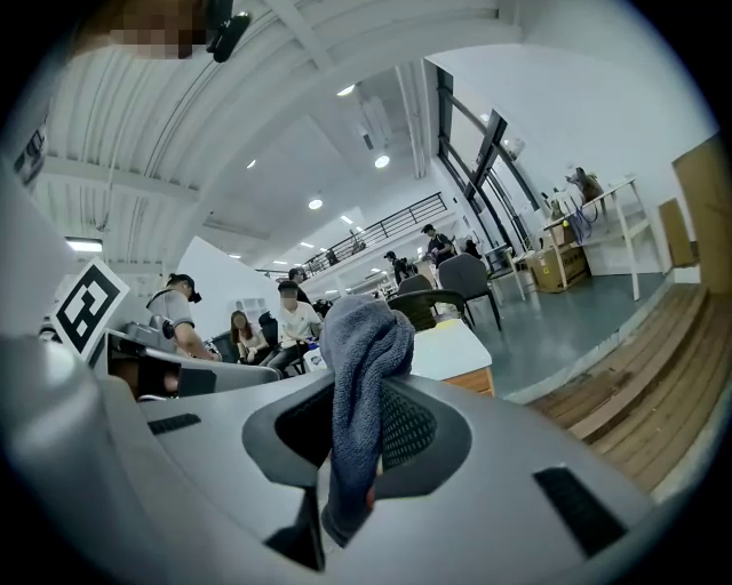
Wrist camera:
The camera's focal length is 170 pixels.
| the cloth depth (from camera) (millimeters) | 86 |
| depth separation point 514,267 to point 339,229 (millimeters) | 4530 |
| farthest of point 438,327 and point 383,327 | point 438,327 |
